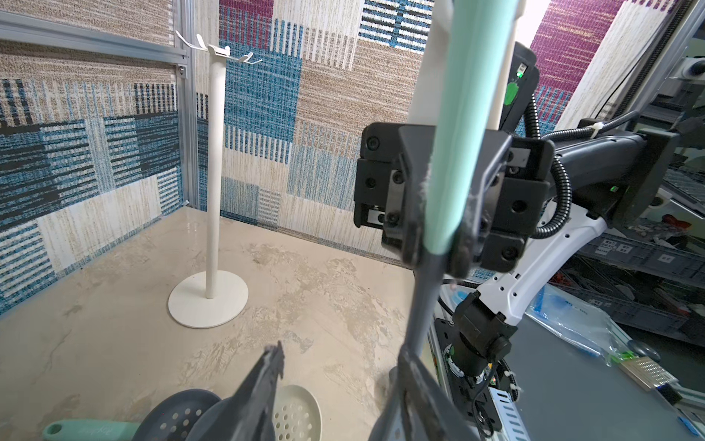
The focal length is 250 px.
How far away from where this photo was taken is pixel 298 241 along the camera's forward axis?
72.7cm

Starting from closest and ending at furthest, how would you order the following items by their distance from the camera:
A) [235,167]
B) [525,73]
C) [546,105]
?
[525,73] → [546,105] → [235,167]

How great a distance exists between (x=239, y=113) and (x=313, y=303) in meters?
0.501

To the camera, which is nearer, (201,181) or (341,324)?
(341,324)

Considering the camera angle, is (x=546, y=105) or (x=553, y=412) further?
(x=546, y=105)

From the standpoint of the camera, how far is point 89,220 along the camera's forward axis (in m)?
0.488

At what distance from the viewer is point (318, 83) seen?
601 millimetres

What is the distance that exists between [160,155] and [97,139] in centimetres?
15.9

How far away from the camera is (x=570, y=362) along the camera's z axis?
0.588m

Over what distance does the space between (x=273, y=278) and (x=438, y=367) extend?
1.253 ft

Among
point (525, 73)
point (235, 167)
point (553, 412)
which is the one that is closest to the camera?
point (525, 73)

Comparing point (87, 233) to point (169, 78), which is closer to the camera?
point (87, 233)

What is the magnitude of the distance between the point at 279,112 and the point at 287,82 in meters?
0.071

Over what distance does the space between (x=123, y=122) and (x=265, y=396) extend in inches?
26.89

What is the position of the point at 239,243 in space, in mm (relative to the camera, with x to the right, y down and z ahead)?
(-301, 58, 653)

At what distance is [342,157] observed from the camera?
672 mm

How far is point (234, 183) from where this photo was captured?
745mm

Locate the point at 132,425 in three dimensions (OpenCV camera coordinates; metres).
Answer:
(-0.266, 0.233, 0.295)

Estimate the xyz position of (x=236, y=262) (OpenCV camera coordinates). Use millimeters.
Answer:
(-280, 94, 593)

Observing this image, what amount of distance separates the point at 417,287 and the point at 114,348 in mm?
503

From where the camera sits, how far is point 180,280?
1.647 ft

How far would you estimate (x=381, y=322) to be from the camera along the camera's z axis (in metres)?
0.549

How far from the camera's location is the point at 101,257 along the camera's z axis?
49.7 cm
